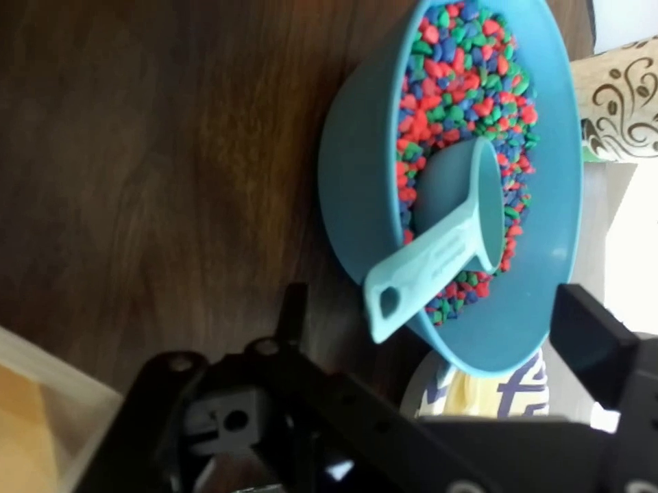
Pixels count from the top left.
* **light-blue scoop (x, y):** (425, 267)
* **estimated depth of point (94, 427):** 96 mm
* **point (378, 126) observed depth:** 162 mm
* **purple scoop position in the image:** purple scoop not visible
